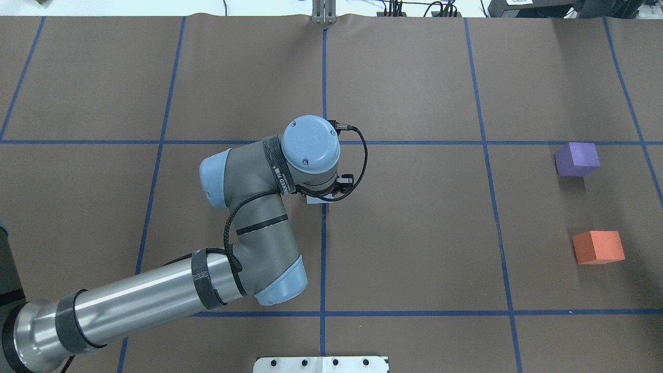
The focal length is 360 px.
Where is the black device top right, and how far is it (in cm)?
(498, 9), 115.4 cm
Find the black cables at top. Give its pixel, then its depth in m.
(391, 9), 1.135 m
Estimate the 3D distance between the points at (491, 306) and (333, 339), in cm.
34.0
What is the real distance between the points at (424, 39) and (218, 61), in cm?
57.5
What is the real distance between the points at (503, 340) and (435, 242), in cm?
23.4
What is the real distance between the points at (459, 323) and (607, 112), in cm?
68.1
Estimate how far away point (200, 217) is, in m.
0.828
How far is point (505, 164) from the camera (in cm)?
88.6
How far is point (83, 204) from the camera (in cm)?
83.0
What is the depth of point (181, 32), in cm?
101.7
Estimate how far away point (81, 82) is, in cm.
94.7
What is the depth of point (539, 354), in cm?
73.5
